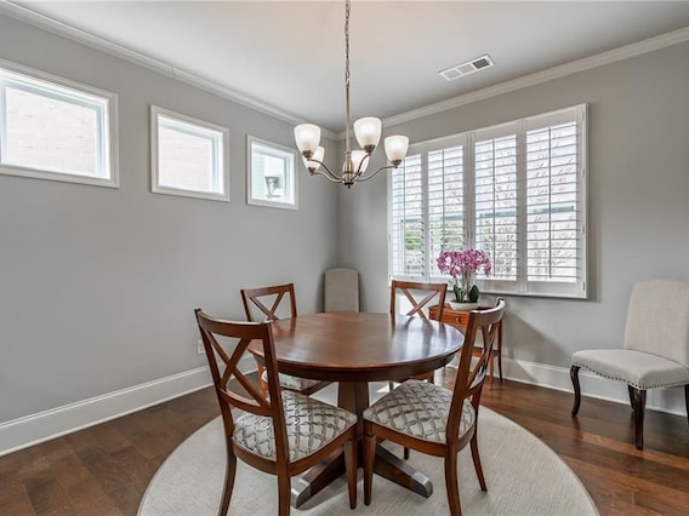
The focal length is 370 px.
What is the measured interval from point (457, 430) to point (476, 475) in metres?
0.70

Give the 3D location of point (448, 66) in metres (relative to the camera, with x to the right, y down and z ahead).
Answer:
(0.88, -1.64, 3.12)

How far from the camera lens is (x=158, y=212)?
3061 mm

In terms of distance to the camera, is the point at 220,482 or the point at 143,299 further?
the point at 143,299

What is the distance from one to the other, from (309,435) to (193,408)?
5.95ft

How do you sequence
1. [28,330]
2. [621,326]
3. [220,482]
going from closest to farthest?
[220,482]
[28,330]
[621,326]

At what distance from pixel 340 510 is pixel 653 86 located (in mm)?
3622

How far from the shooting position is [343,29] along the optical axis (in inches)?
102

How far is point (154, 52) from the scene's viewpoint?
9.42 feet

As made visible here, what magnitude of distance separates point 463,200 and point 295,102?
6.68 ft

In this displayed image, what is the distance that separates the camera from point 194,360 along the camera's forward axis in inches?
132

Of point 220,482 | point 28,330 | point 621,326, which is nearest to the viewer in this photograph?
point 220,482

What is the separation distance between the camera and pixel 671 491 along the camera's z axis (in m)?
1.87

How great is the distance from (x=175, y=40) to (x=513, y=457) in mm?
3643

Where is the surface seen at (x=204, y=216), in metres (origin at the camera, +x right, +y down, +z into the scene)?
(-1.32, -0.39, 3.40)

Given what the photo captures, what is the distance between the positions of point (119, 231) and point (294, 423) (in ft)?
7.12

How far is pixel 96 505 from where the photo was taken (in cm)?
179

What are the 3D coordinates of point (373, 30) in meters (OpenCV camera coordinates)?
(0.20, -1.62, 2.61)

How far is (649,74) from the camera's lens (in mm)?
2836

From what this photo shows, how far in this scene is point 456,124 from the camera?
3829 mm

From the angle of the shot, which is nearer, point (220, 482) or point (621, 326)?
point (220, 482)

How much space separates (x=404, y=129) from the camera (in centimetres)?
424
